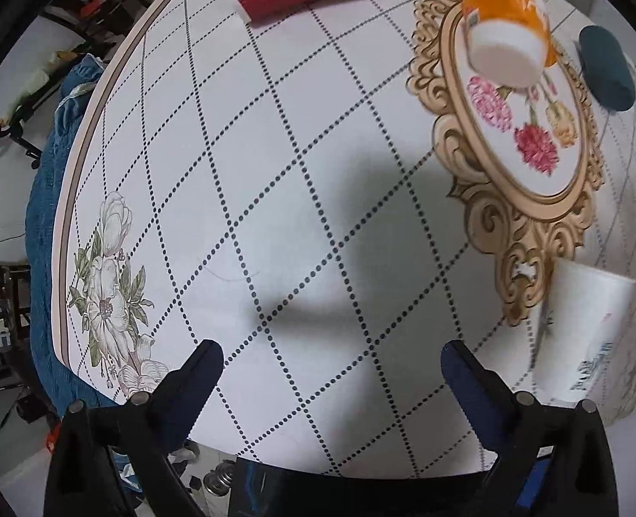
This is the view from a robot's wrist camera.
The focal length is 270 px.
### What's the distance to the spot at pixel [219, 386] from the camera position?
The spot at pixel [219, 386] has a depth from the camera of 17.6 cm.

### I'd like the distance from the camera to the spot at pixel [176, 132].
In this image, the depth of the spot at pixel [176, 132] is roughly 17.8 cm.

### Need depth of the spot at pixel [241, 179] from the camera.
The distance between the camera and the spot at pixel [241, 179] comes out to 17.3 cm.

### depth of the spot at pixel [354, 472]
The distance from the camera to the spot at pixel [354, 472] is 16.5 cm.

